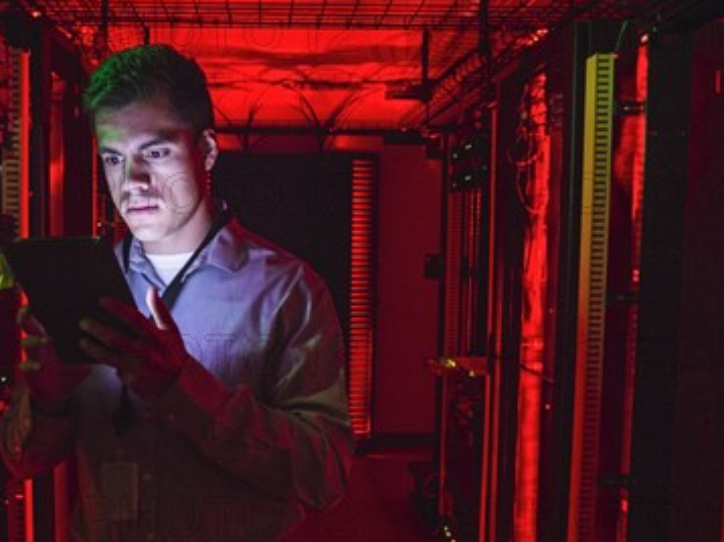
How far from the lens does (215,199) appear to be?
4.44 ft

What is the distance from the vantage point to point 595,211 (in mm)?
2309

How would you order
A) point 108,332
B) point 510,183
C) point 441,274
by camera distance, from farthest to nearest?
point 441,274, point 510,183, point 108,332

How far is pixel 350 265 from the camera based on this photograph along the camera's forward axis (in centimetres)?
608

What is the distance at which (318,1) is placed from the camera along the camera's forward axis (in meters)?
3.85

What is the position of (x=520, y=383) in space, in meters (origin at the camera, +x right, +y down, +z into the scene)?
(0.59, 0.43, 2.95)

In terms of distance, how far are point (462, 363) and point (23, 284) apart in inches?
102

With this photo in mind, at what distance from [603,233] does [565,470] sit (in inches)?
28.8

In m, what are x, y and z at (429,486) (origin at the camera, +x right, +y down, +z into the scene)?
(0.39, 1.28, 4.53)

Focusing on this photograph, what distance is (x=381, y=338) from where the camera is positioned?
20.6 feet

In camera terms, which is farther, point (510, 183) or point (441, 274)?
point (441, 274)

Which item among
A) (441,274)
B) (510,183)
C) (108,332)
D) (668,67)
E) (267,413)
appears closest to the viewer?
(108,332)

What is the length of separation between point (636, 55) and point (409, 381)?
435 centimetres

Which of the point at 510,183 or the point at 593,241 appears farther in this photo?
the point at 510,183

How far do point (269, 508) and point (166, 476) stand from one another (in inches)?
7.1

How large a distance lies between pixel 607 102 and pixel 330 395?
1.48m

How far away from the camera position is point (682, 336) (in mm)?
2195

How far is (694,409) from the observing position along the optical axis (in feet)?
7.27

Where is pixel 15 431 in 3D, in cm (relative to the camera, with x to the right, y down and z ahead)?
(-58, 27, 120)

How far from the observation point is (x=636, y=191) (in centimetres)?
230

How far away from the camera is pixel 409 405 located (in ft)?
20.8

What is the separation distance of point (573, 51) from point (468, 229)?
1.60 m

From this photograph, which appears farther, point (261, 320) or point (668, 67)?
point (668, 67)
